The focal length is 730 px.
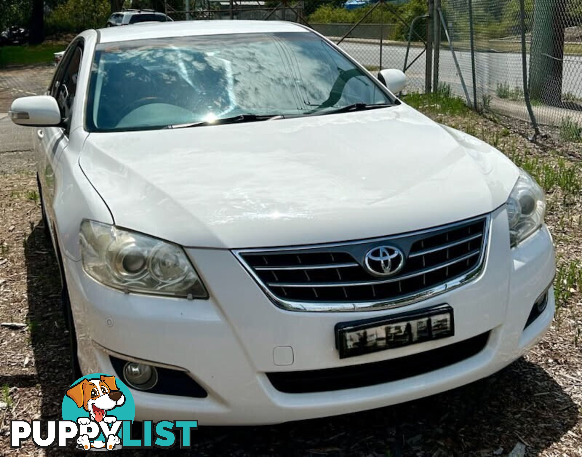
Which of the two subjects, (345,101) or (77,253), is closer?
(77,253)

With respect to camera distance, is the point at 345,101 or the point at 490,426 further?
the point at 345,101

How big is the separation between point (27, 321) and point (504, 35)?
732cm

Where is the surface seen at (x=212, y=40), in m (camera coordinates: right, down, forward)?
(-0.45, -1.07, 4.17)

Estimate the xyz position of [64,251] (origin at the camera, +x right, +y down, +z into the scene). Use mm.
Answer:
(-888, 88, 2863)

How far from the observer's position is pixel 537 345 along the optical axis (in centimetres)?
352

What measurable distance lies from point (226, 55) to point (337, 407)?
2.28m

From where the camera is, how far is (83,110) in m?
3.57

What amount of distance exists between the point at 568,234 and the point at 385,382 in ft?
9.77

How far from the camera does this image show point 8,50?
3422 cm

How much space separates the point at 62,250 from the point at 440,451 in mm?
1666

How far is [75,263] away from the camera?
267 cm

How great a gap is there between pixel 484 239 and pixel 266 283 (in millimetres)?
831

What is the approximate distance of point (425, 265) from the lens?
252cm

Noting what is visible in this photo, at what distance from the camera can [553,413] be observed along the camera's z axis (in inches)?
116

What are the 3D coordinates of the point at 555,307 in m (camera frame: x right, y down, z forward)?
(1.34, 0.40, 3.70)

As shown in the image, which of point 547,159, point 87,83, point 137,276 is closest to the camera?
point 137,276

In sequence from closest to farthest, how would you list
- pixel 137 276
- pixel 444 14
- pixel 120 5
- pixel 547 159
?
pixel 137 276 < pixel 547 159 < pixel 444 14 < pixel 120 5

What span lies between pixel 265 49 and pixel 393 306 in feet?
7.22

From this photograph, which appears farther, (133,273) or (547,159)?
(547,159)

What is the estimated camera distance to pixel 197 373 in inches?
93.6

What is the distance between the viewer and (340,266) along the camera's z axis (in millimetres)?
2428

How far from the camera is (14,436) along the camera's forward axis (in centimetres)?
290
